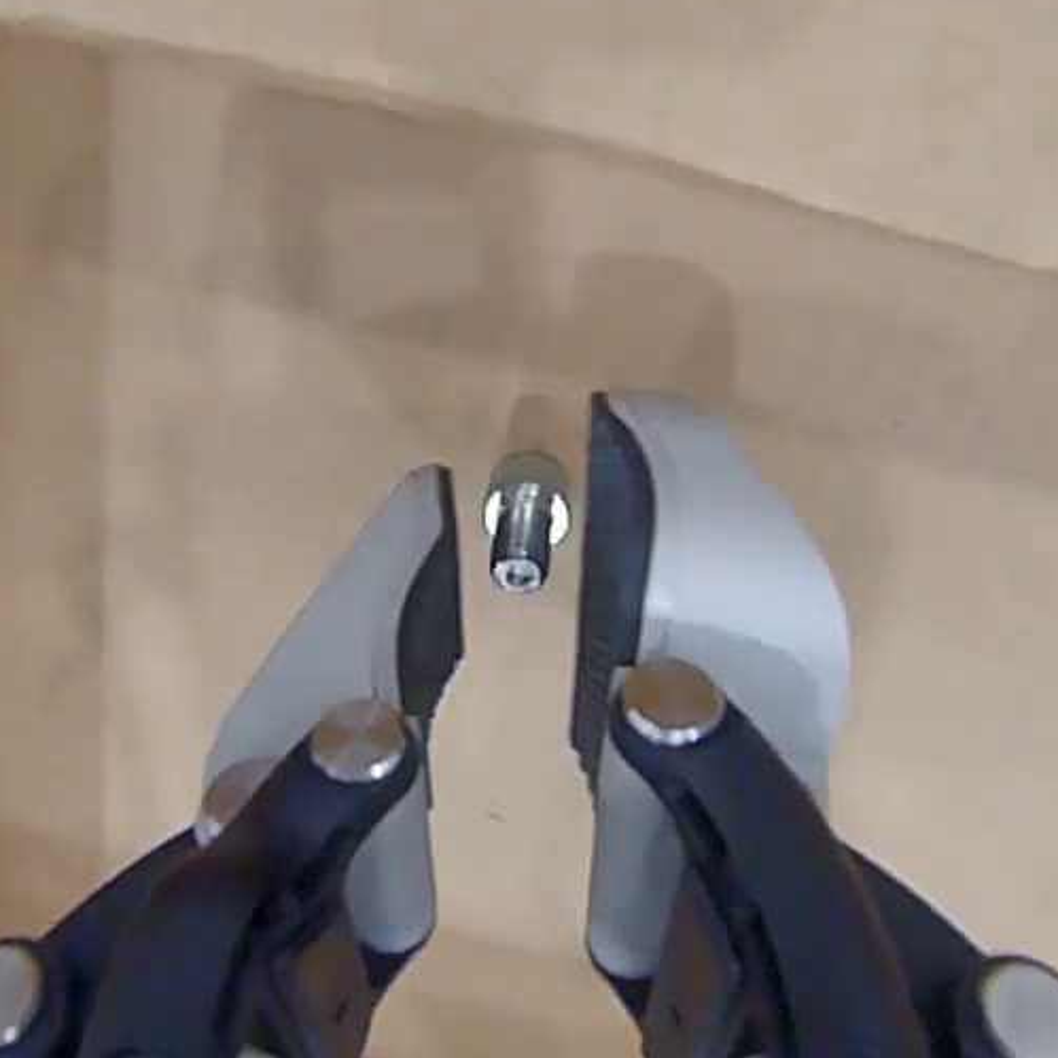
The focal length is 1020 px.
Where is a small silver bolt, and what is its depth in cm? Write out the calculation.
Position in the image: (520, 537)
Opposite edges: (526, 452), (526, 592)
Size in the image = 592 - 452 = 140 px
Real size ≈ 1.8 cm
Distance = focal length × real size / size in the image = 1020 × 1.8 / 140 = 13.1 cm
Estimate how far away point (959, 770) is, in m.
0.163
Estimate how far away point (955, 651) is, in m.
0.152
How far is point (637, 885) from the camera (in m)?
0.089
